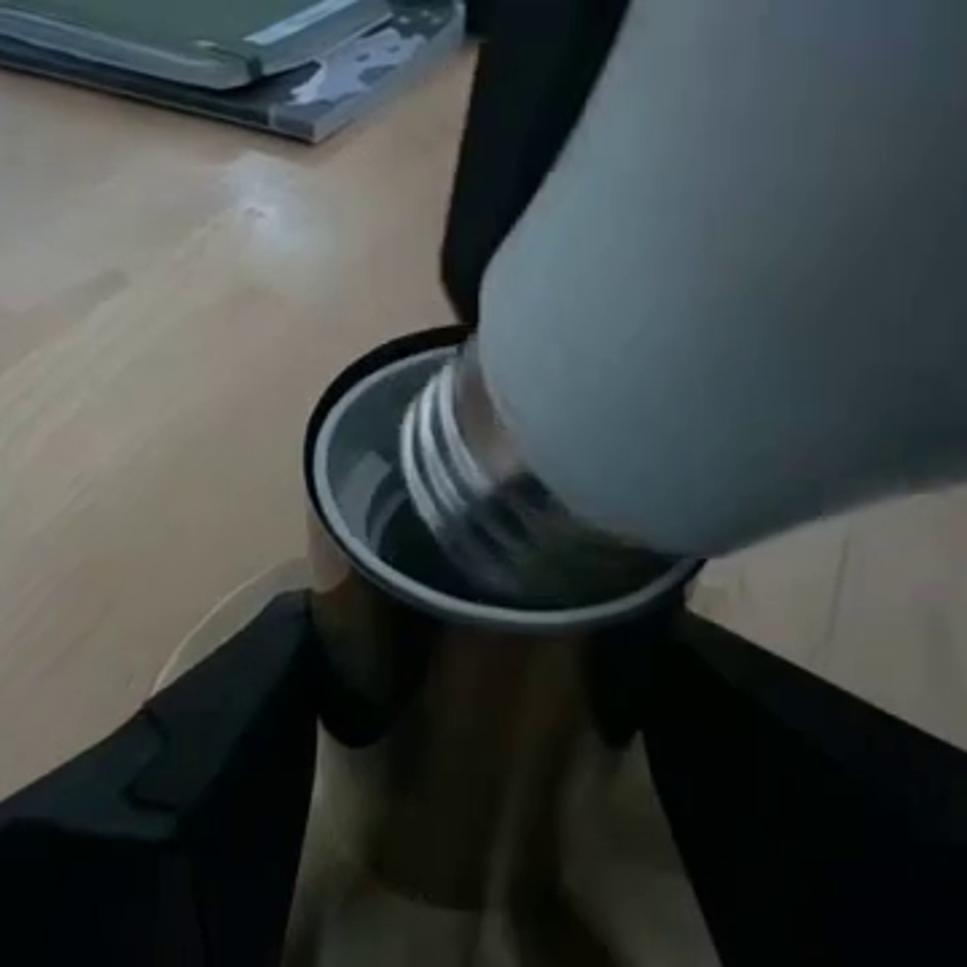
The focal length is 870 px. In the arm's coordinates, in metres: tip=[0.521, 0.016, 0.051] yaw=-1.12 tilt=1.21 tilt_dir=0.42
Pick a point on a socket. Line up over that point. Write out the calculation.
Socket: at (447, 605)
Spot straight below the gripper: (436, 813)
Gap right in the image ≈ -0.008 m
Gap up in the image ≈ -0.022 m (as if seen from straight overhead; perspective puts the point's pixel above the landing spot)
Image right, in the arm's axes = (cos(yaw), sin(yaw)) = (cos(-1.12), sin(-1.12)) = (0.436, -0.900)
Image up, in the arm's axes = (-sin(yaw), cos(yaw)) = (0.900, 0.436)
Move = gap right × image right + gap up × image up = -0.008 × (0.436, -0.900) + (-0.022) × (0.900, 0.436) = (-0.023, -0.002) m
Goal = tip + move = (0.521, 0.016) + (-0.023, -0.002) = (0.498, 0.014) m
Distance to move = √((-0.023)² + (-0.002)²) = 0.023 m
Lined up to begin with (within 0.02 m)? 0.023 ≥ 0.02, so no
